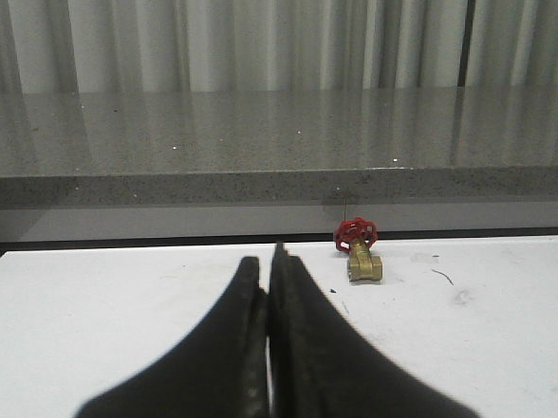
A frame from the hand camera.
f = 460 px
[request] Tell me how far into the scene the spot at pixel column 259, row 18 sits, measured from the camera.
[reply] About 109.0 cm from the camera.
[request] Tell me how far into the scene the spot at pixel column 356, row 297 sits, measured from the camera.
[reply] About 47.7 cm from the camera.
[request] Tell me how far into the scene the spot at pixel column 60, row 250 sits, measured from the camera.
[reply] About 57.8 cm from the camera.
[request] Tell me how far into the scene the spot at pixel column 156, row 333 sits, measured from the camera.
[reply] About 42.8 cm from the camera.
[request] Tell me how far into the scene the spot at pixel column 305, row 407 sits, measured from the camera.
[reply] About 6.6 cm from the camera.
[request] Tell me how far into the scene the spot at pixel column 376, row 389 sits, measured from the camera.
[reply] About 6.6 cm from the camera.
